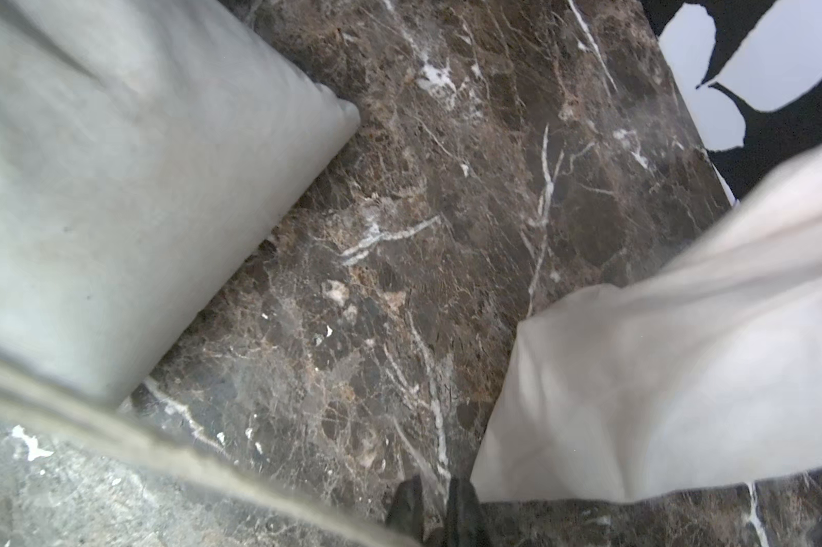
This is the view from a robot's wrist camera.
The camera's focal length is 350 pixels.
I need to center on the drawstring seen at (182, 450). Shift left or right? left
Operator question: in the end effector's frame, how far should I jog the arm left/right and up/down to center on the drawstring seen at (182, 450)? left: 12.7 centimeters; down: 5.5 centimeters
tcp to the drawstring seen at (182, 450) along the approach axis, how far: 6.0 centimeters
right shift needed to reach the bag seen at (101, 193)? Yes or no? no
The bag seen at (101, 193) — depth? 10.1 centimeters
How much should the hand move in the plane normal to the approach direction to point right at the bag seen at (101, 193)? left: 9.7 centimeters; up: 6.8 centimeters
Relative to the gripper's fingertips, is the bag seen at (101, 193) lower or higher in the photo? higher
